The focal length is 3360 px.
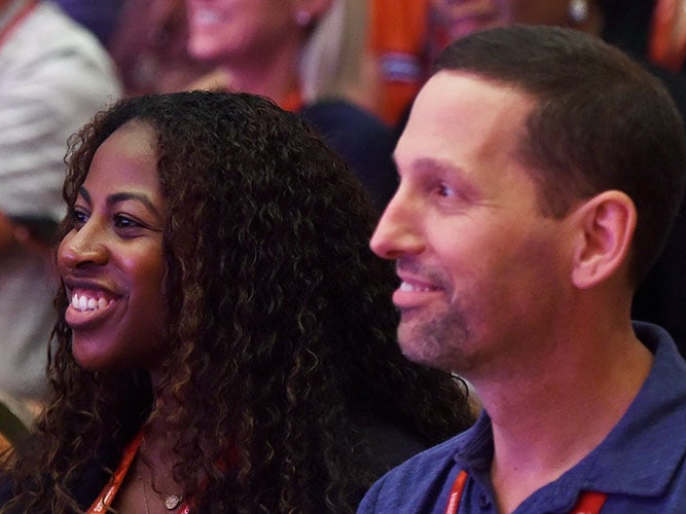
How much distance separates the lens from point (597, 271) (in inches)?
141

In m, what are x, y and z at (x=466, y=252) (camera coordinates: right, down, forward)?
(0.13, 0.00, 3.63)

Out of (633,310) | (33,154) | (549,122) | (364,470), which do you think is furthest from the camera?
(33,154)

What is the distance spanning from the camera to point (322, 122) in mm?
7283

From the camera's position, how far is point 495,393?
12.2ft

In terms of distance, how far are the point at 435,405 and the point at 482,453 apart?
94cm

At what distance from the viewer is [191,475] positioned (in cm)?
456

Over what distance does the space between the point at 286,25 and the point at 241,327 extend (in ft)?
11.7

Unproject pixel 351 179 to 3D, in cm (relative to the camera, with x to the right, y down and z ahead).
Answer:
(1, -11, 487)

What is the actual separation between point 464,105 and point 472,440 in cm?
46

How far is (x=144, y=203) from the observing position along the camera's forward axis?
4.64 m

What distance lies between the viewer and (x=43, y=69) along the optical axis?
25.4ft

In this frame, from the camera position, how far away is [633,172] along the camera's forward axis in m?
3.56

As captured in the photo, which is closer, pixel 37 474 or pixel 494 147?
pixel 494 147

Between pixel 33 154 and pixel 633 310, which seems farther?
pixel 33 154

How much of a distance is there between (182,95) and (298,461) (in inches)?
27.7

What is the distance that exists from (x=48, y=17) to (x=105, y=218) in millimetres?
3295

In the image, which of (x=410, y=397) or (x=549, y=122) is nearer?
(x=549, y=122)

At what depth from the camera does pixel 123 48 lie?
9419 millimetres

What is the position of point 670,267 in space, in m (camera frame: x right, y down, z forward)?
(0.60, 0.02, 6.23)

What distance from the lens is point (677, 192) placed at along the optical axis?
368cm

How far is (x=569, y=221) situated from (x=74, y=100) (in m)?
4.24

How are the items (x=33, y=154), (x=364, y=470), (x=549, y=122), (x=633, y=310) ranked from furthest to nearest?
(x=33, y=154) > (x=633, y=310) > (x=364, y=470) > (x=549, y=122)
